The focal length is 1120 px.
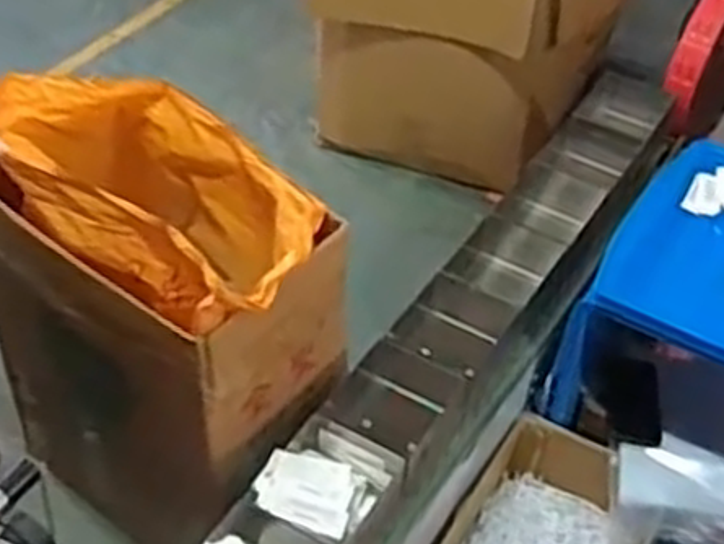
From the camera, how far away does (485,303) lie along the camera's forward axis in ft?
5.038

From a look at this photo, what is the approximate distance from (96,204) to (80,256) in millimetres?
82

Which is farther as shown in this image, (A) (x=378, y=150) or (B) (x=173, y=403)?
(A) (x=378, y=150)

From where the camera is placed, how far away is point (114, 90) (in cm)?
147.2

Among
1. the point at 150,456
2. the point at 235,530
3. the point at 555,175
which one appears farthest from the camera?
the point at 555,175

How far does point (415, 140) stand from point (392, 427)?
892 mm

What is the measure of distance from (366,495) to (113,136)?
634 millimetres

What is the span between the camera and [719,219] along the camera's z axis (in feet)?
5.387

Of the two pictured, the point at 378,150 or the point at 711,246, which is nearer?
the point at 711,246

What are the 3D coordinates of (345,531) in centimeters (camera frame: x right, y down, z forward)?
(-1.8, 29.0, 126.2)

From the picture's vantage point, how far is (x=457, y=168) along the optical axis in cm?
222.9

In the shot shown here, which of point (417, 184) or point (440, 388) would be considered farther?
point (417, 184)

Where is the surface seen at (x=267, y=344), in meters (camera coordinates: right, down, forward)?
(-0.109, 0.084, 1.300)

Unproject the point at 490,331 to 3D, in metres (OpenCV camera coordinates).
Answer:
(0.172, 0.079, 1.505)

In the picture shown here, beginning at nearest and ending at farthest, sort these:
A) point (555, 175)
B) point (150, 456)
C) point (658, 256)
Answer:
point (150, 456) < point (658, 256) < point (555, 175)

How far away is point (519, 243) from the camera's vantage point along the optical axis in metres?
1.792

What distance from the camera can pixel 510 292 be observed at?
170.0cm

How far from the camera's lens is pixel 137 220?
1211 mm

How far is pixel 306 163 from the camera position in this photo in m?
2.313

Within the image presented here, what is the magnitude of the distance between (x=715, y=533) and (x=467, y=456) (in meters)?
0.355

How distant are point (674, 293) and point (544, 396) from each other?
0.256 m

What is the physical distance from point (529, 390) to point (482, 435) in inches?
5.29

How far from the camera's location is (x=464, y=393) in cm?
146.3
